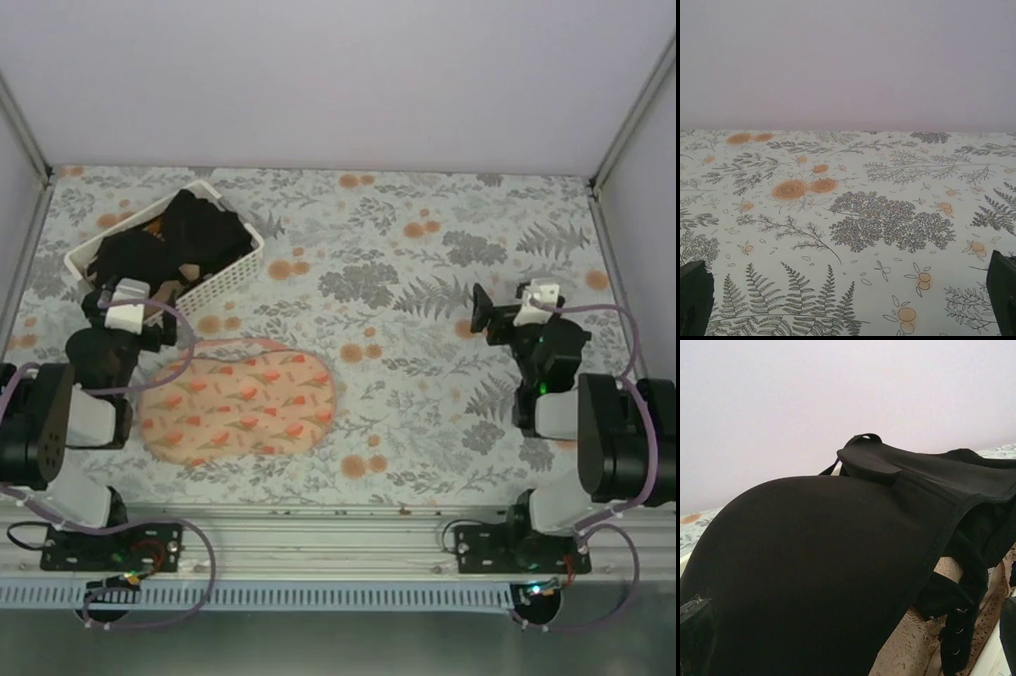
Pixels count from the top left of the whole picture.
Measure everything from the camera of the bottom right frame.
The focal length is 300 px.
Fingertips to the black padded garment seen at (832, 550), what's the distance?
Approx. 4.4 cm.
